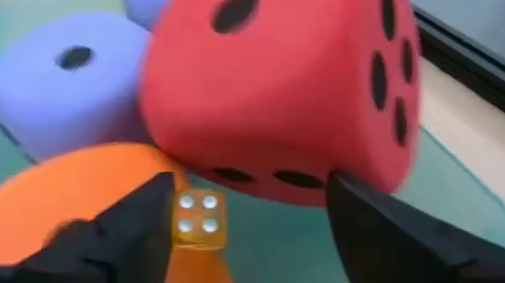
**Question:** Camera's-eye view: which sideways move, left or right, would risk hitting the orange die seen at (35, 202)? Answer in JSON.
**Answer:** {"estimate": "left"}

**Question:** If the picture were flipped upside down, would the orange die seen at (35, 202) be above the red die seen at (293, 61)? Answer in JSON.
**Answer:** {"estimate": "yes"}

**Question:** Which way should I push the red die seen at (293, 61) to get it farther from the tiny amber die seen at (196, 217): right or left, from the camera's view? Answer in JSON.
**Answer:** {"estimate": "right"}

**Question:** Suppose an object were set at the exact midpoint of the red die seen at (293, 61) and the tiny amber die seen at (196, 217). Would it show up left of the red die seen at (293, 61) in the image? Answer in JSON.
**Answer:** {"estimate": "yes"}

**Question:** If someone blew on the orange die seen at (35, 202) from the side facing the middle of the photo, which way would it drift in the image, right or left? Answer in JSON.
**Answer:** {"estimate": "left"}

